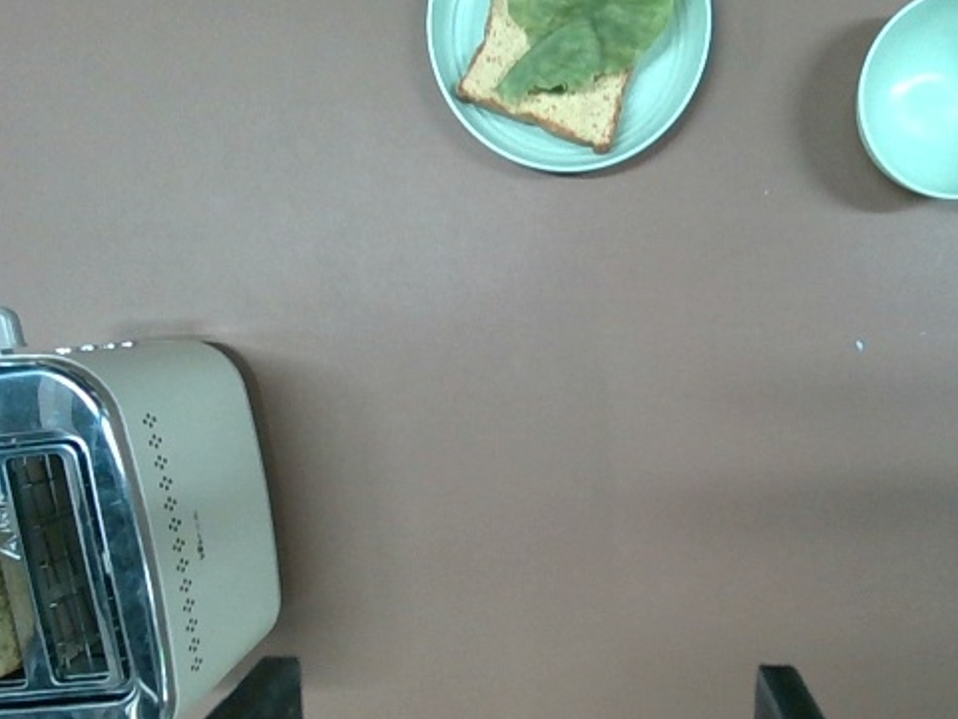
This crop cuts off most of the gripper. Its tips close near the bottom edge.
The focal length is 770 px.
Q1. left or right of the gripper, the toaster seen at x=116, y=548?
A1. Left, that's it.

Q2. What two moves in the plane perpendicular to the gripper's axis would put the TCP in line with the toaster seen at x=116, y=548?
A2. The gripper should go 262mm left and 42mm down.

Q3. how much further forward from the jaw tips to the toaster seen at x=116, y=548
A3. 283mm or so.

